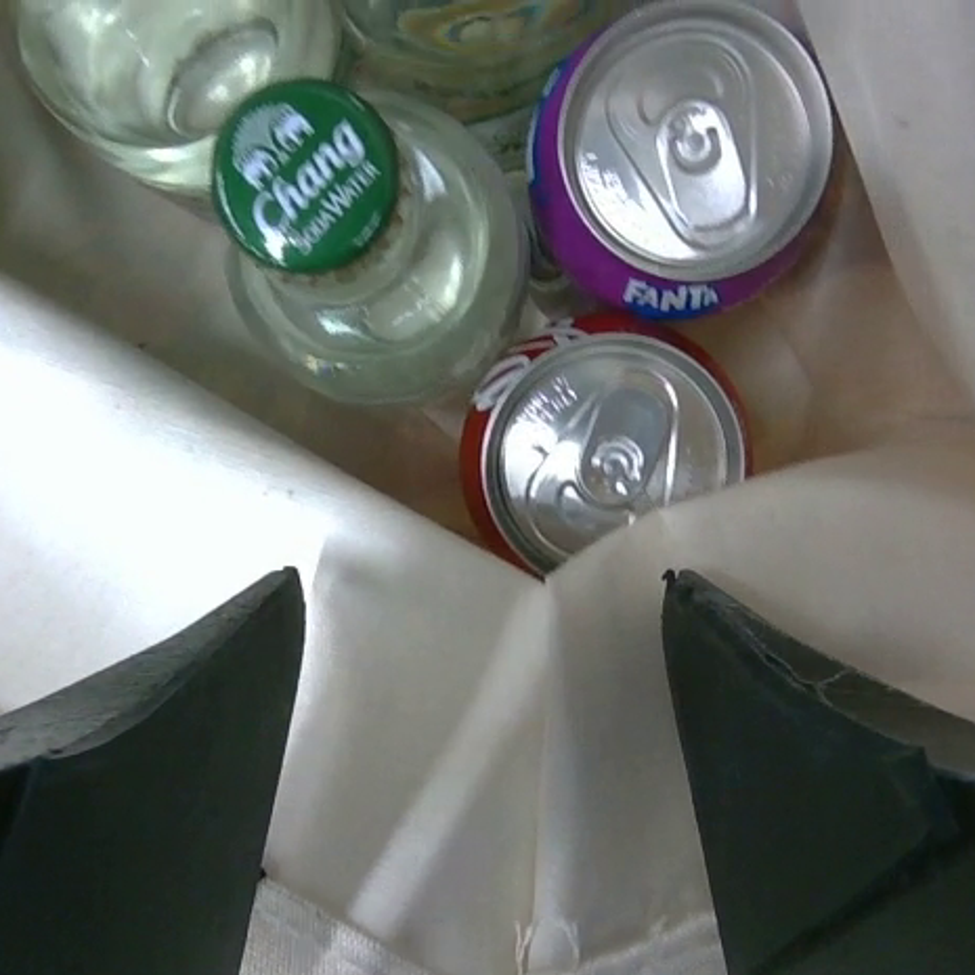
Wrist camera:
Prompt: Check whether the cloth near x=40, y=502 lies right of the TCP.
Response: no

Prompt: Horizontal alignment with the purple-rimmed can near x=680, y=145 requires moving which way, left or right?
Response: right

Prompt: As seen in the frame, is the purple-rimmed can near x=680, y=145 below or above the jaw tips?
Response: above

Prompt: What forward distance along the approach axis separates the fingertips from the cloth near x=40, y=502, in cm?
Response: roughly 3.3 centimetres

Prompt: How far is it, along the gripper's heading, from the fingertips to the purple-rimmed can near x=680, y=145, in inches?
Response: roughly 2.9 inches

